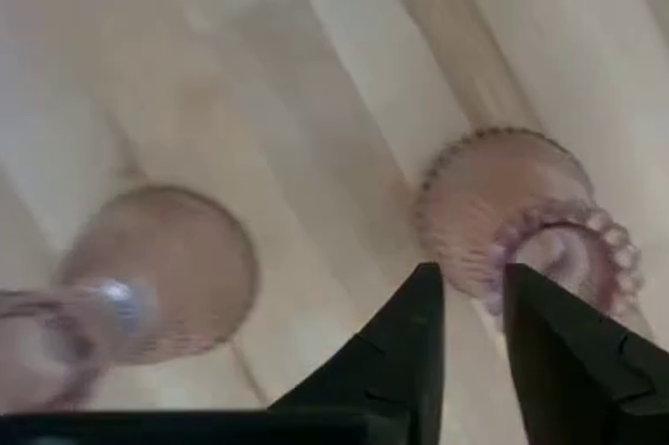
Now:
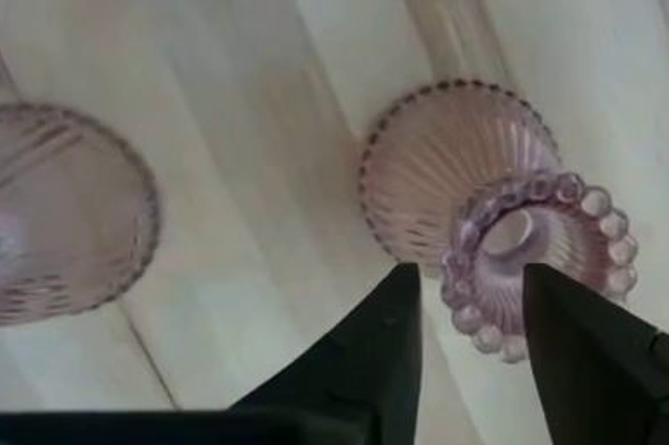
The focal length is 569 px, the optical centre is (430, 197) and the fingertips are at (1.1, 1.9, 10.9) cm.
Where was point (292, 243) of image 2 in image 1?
[366, 282]
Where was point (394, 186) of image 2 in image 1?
[446, 224]
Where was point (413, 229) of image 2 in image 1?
[466, 258]
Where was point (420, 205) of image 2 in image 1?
[468, 238]
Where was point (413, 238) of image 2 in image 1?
[467, 265]
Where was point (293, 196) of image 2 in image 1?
[363, 242]
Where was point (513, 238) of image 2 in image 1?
[544, 258]
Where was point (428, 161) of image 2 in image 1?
[471, 200]
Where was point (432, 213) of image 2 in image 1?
[479, 244]
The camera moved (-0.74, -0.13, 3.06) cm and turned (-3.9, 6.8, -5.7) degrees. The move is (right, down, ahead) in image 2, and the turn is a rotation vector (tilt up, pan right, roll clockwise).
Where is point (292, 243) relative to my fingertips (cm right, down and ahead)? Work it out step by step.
Match in image 1: (366, 282)
Lens distortion: small
With the camera's turn undone = (366, 282) rotated by (3.9, -6.8, 5.7) degrees = (291, 234)
Shift in y = 234 - 243 = -9 px, too small to triangulate
Depth ~ 18.9 cm
Right of the camera = (x - centre x) * depth / focal length = (292 - 430) * 18.9 / 569 = -4.6 cm
Down from the camera = (y - centre y) * depth / focal length = (243 - 197) * 18.9 / 569 = 1.5 cm
From the fingertips = (right, down, depth) - fingertips = (-4.6, 1.5, 18.9) - (1.1, 1.9, 10.9) = (-5.7, -0.4, 8.0) cm
If I closed now, would that point be between the fingertips? no
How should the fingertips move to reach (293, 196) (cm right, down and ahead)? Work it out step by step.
Match in image 1: (363, 242)
Lens distortion: small
With the camera's turn undone = (363, 242) rotated by (3.9, -6.8, 5.7) degrees = (291, 193)
Shift in y = 193 - 196 = -3 px, too small to triangulate
Depth ~ 18.6 cm
Right of the camera = (x - centre x) * depth / focal length = (293 - 430) * 18.6 / 569 = -4.5 cm
Down from the camera = (y - centre y) * depth / focal length = (196 - 197) * 18.6 / 569 = 0.0 cm
From the fingertips = (right, down, depth) - fingertips = (-4.5, 0.0, 18.6) - (1.1, 1.9, 10.9) = (-5.6, -1.9, 7.7) cm
If I closed now, would that point be between the fingertips? no
